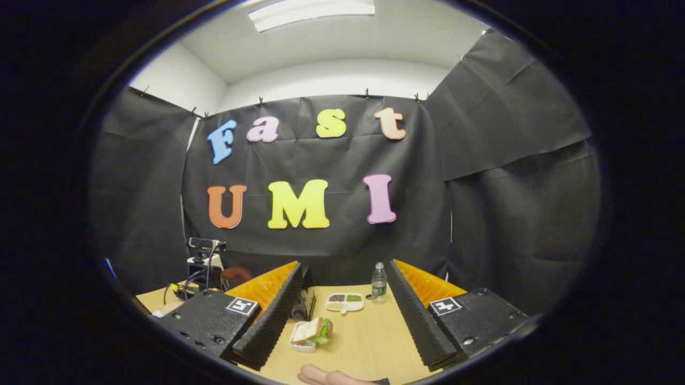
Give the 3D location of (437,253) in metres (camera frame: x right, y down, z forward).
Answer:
(0.566, 0.392, 0.880)

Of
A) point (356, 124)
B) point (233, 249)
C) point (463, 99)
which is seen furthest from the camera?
point (356, 124)

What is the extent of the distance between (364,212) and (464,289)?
2.612ft

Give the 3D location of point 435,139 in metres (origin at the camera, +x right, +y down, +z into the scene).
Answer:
(0.610, -0.431, 0.977)

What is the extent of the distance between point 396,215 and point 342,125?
718 mm

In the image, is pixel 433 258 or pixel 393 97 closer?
pixel 433 258

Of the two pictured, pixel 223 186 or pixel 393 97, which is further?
pixel 393 97

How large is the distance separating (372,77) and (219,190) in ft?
5.262

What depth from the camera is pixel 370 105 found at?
1076mm

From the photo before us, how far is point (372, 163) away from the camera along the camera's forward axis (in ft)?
3.265

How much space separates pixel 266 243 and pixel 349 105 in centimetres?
117.3

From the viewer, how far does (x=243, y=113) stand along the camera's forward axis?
96.6 cm

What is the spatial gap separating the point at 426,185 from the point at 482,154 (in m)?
0.423

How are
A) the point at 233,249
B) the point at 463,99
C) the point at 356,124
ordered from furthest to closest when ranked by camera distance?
the point at 356,124 > the point at 233,249 > the point at 463,99

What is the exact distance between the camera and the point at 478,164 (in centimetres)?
62.7

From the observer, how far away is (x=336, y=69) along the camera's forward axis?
1223 mm

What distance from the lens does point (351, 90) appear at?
111.4 cm

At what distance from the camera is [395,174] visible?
96.3cm

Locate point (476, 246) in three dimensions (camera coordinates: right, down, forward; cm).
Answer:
(66.2, 28.7, 63.3)

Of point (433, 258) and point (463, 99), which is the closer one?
point (463, 99)

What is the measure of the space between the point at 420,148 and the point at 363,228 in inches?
26.72

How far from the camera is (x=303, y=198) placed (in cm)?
95.5

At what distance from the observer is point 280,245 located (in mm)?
894
